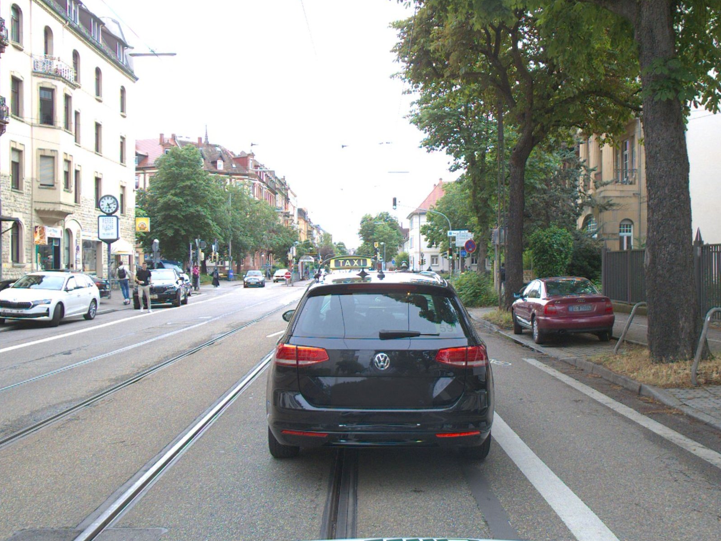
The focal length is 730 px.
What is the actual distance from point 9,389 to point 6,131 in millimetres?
30233

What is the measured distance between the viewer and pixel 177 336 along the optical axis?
56.6 feet

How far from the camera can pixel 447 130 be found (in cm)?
2986

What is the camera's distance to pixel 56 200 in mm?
39658

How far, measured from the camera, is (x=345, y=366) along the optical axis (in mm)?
5035

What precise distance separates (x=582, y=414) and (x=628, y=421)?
19.8 inches

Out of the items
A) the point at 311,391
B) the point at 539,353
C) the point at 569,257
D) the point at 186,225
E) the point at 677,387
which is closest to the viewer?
the point at 311,391

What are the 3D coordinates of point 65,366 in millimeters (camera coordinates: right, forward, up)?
(-4784, 12022, -1474)

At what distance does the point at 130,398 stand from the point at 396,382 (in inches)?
195

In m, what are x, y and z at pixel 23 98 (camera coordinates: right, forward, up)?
(-17.22, 37.94, 8.40)

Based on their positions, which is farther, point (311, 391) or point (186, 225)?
point (186, 225)

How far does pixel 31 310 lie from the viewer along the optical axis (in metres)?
20.6

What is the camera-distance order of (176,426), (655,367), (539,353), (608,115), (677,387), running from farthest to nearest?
(608,115)
(539,353)
(655,367)
(677,387)
(176,426)

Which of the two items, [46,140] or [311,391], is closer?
[311,391]

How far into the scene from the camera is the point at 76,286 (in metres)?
22.7

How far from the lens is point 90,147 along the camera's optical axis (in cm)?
4734

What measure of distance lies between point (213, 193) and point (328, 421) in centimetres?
7284

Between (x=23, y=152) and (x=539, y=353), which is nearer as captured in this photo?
(x=539, y=353)

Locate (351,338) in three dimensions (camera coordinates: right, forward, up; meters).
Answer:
(-0.06, 5.02, -0.44)

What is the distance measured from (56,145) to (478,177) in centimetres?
2275

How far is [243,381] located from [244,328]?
29.7 feet

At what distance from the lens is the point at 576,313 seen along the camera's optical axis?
613 inches

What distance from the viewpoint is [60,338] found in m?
17.5
